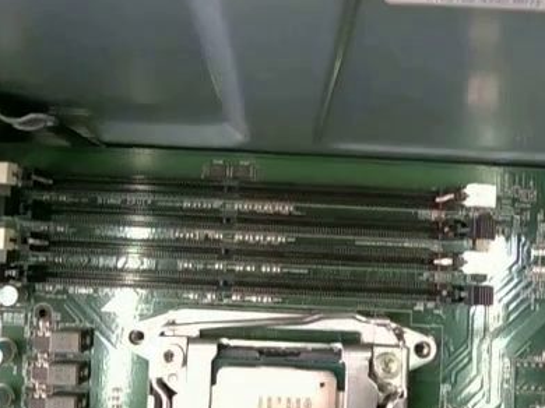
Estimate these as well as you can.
> i need the depth for the cpu cover located at (173, 407)
17.3 cm
> Tell me the distance from the camera to the surface at (477, 180).
18.5 cm
> 10 cm — is the surface at (352, 183) closer than that to the camera? True or false?
false
> What's the distance to the surface at (475, 21) from the camera position?
9.2 cm
